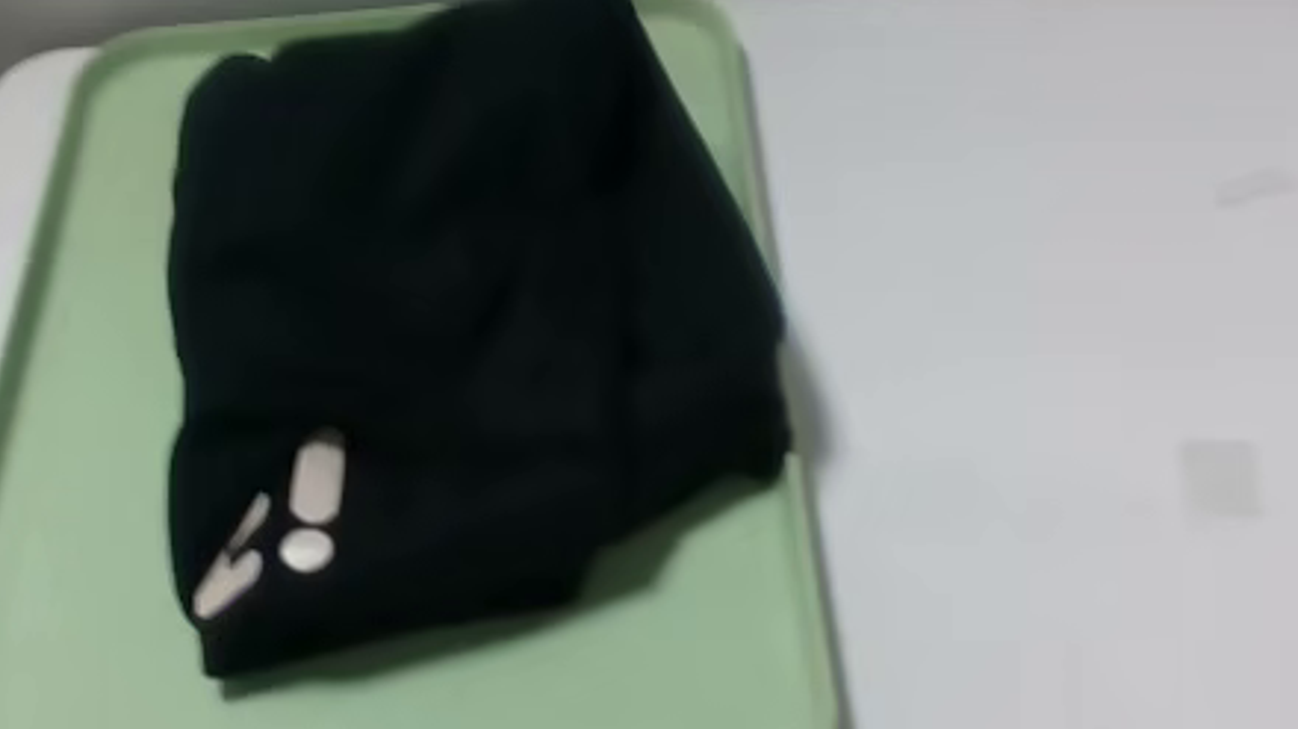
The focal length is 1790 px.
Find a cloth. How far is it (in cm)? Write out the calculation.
Location: (470, 264)
Edge pixels: (188, 380), (754, 245)
Size in pixels = sqrt((754 - 188)**2 + (380 - 245)**2) = 582 px
Real size ~ 18.0 cm
Depth = focal length * real size / size in pixels = 1790 * 18.0 / 582 = 55.4 cm
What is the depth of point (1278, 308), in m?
0.576
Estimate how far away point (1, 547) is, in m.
0.570
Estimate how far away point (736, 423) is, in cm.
52.9
